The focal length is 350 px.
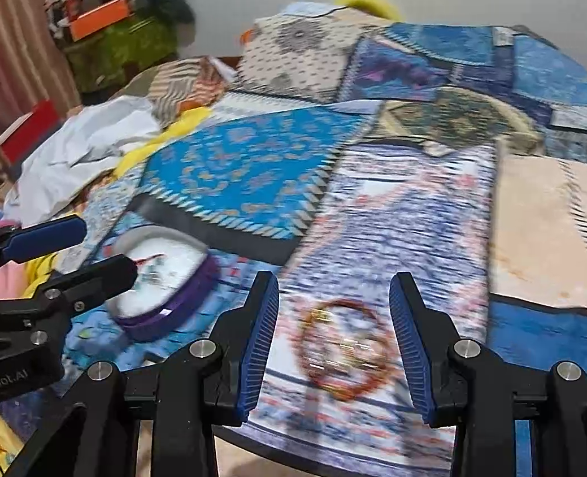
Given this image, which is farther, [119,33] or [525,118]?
[119,33]

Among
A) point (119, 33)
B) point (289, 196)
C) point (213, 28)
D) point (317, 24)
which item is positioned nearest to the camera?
point (289, 196)

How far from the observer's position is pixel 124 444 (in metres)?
0.062

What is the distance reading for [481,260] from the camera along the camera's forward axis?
230 millimetres

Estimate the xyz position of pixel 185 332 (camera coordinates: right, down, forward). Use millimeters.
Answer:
(-86, 75, 262)

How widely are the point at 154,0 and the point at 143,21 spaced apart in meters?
0.113

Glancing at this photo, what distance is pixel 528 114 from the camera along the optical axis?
0.453 m

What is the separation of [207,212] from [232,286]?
9.9 cm

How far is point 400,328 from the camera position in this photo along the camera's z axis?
10.6cm

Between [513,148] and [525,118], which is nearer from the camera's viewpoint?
[513,148]

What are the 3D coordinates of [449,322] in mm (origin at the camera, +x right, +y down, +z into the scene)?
(43, 25, 90)

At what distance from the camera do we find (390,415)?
0.533 ft

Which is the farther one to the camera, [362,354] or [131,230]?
[131,230]

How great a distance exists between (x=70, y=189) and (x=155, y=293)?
22.83 inches

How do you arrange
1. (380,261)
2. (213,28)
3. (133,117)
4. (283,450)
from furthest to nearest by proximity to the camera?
(213,28), (133,117), (380,261), (283,450)

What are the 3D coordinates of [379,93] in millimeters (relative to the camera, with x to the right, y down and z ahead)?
(155, -265, 588)

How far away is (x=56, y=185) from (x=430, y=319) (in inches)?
33.16

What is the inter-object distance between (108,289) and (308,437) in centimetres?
11.9

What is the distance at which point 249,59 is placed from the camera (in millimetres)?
636

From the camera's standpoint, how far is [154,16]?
1.374 m

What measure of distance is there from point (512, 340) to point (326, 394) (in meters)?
0.116

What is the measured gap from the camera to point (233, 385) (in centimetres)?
7.6

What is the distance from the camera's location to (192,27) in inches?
60.86
